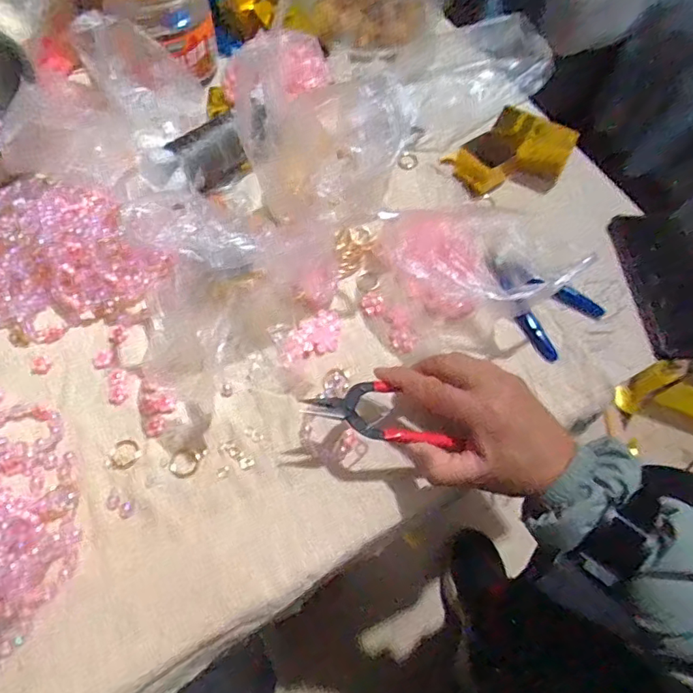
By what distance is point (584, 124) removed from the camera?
4.199 feet

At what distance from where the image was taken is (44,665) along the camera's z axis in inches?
13.18

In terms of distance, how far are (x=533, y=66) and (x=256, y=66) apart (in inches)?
12.51

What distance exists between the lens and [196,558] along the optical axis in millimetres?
374

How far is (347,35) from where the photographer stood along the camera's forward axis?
60.5 cm

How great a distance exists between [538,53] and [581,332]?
350 mm

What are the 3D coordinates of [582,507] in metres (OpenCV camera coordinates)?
(0.162, 0.111, 0.349)

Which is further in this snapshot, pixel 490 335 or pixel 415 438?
pixel 490 335

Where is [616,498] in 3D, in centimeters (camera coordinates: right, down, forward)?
(18.5, 10.4, 34.6)

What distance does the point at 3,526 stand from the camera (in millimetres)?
339

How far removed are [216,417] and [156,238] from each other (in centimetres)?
17.2

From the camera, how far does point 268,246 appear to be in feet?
1.398

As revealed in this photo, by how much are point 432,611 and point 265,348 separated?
2.006ft

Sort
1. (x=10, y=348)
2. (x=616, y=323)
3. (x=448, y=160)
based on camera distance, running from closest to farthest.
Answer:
(x=10, y=348)
(x=616, y=323)
(x=448, y=160)

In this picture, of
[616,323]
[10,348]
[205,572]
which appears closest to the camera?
[205,572]

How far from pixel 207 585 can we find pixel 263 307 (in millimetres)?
221

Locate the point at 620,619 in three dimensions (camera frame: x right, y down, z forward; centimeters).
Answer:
(18.6, 18.5, 34.3)

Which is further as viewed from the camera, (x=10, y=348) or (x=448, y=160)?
(x=448, y=160)

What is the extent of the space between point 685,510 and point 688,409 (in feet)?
2.590

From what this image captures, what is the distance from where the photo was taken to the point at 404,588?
0.834m

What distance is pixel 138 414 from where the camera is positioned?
41.4cm

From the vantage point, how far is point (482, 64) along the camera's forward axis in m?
0.576

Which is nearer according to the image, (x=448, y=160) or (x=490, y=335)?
(x=490, y=335)
